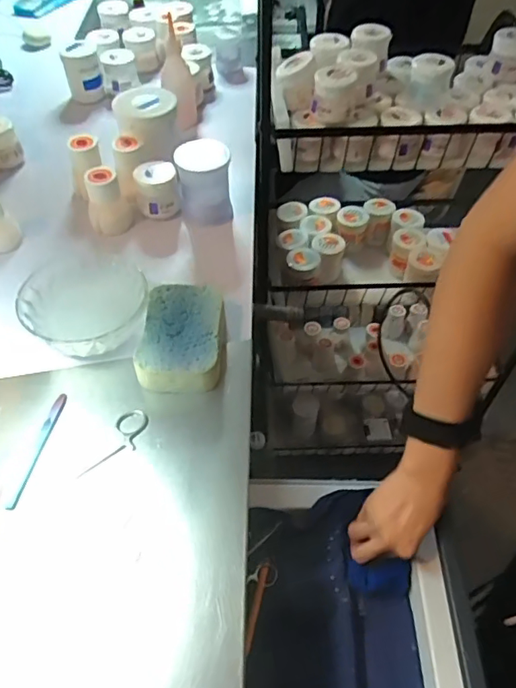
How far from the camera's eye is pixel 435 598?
49.6 centimetres

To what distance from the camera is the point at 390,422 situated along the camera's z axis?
1270 millimetres

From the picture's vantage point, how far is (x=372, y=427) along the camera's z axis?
4.172ft

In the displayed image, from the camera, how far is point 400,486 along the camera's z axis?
474 millimetres

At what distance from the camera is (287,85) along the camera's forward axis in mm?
694

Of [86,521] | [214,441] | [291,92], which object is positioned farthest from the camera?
[291,92]

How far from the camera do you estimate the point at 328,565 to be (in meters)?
0.527

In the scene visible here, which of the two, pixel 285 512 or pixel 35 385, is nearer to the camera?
pixel 35 385

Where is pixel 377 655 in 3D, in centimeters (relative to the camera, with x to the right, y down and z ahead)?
(12.2, 31.5, 49.3)

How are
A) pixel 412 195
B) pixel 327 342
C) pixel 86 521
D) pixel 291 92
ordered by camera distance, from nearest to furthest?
pixel 86 521 → pixel 291 92 → pixel 327 342 → pixel 412 195

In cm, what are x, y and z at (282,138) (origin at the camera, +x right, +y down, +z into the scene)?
(3.0, -24.7, 68.0)

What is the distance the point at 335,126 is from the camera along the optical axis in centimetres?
68.6

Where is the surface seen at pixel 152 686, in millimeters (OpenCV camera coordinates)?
(-71, 231, 325)

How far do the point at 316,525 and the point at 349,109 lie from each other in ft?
1.645

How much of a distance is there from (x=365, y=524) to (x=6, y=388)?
1.233 feet

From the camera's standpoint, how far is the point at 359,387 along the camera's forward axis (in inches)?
42.89

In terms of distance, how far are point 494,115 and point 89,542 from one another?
69.2 centimetres

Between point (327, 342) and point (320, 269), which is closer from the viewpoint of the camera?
point (320, 269)

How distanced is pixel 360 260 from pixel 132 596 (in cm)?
79.2

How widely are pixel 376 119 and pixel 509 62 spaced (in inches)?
8.15

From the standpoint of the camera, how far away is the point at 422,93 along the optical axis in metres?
0.713

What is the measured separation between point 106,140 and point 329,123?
364 millimetres

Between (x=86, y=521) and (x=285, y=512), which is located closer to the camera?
(x=86, y=521)
